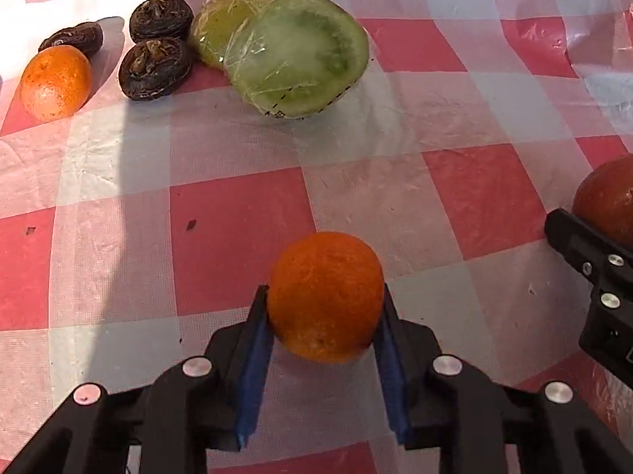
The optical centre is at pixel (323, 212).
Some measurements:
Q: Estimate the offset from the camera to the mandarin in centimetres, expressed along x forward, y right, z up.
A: (9.6, 0.0, -2.4)
